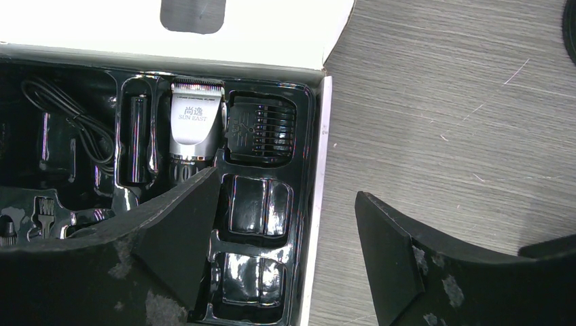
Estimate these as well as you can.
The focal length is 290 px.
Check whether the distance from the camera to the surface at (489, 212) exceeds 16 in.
No
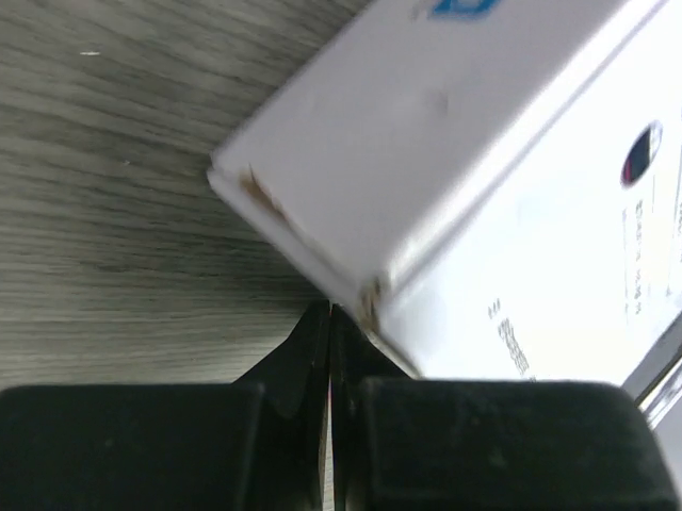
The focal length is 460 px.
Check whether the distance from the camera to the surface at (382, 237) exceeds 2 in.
Yes
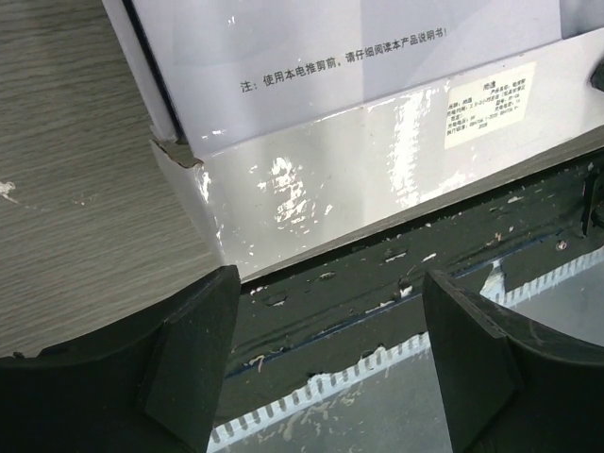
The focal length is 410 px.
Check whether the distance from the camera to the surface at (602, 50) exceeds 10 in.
No
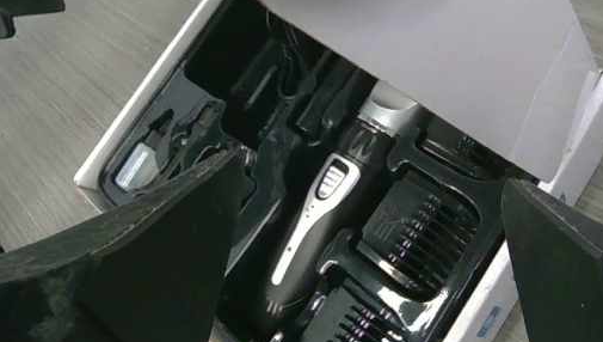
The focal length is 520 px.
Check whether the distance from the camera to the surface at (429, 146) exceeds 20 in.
No
